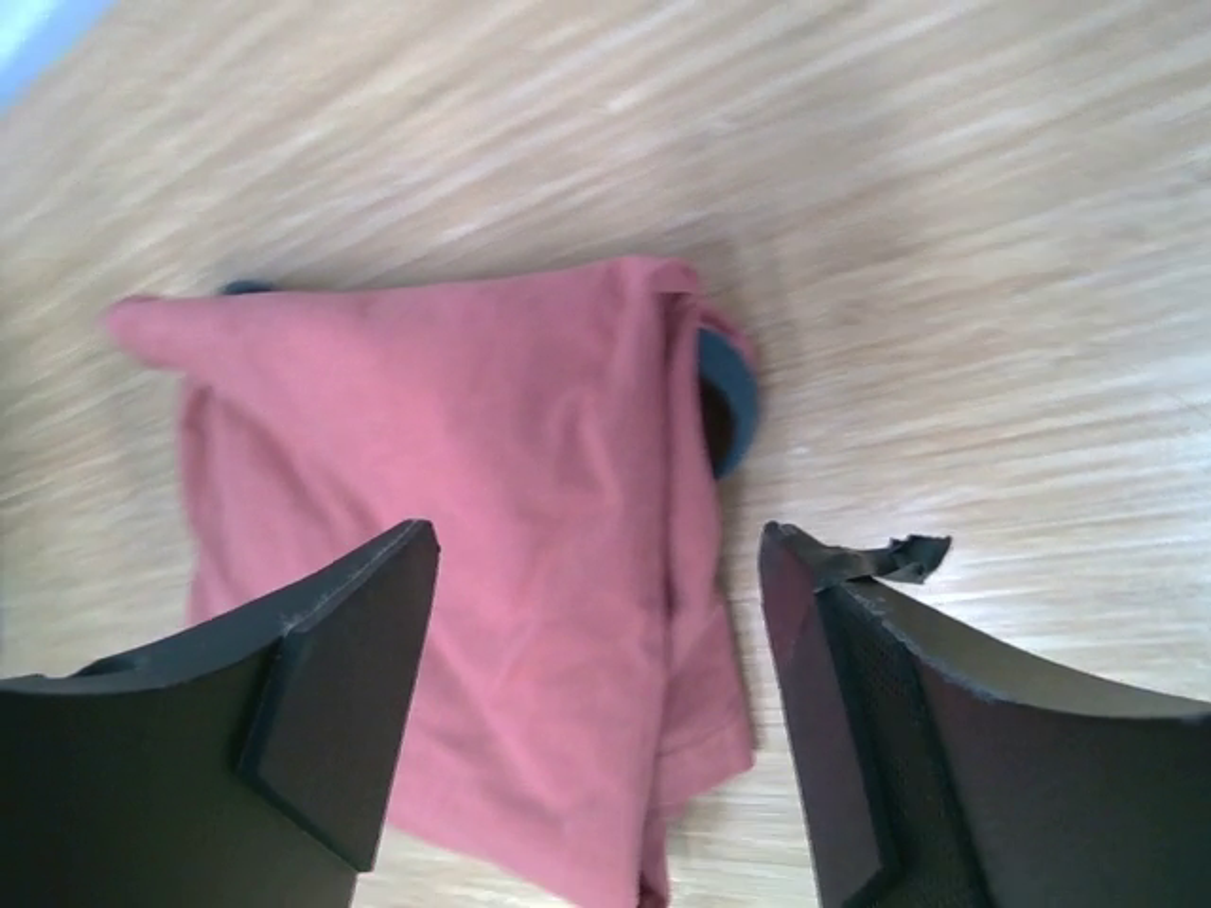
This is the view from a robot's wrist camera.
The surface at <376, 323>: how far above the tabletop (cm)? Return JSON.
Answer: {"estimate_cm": 4.5}
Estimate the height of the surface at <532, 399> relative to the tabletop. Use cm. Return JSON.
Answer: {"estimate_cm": 3.9}
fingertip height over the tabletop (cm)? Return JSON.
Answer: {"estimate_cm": 10.7}
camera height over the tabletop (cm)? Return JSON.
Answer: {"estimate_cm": 23.1}
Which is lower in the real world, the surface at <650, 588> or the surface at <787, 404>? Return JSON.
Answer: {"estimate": "surface at <787, 404>"}
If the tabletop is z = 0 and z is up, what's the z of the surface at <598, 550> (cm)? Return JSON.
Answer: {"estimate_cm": 3.5}
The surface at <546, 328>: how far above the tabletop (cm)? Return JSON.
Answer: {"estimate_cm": 3.7}
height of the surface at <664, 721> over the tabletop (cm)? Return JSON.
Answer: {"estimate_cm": 2.6}
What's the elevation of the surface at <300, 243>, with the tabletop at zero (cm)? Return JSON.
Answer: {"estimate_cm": 0.0}
